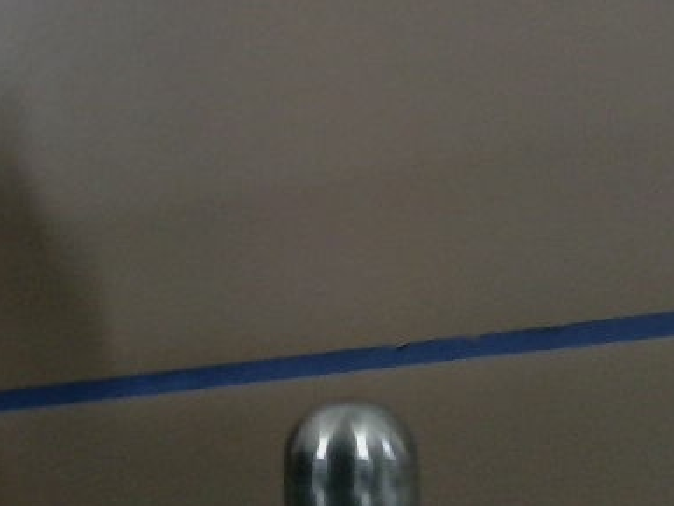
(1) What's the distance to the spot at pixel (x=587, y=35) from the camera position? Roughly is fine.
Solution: 13in.
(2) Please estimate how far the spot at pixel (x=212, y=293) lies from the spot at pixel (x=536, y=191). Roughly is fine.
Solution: 5in.
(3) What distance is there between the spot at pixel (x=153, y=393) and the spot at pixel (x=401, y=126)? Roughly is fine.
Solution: 6in.
